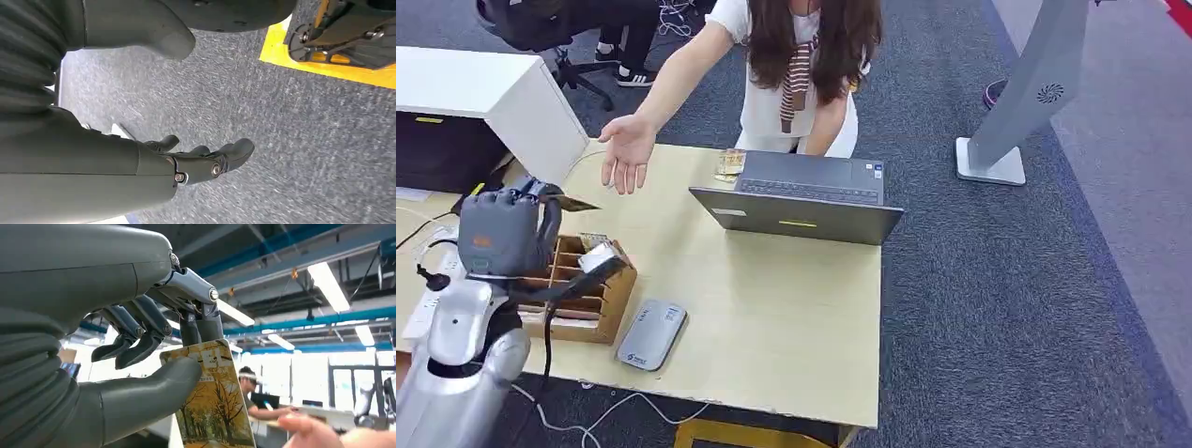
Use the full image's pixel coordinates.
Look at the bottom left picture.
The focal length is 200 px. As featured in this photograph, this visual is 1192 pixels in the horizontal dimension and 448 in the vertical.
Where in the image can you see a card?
(212, 406)

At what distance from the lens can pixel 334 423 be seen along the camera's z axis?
2.025 meters

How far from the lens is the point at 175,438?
458 mm

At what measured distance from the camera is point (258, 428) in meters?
2.233
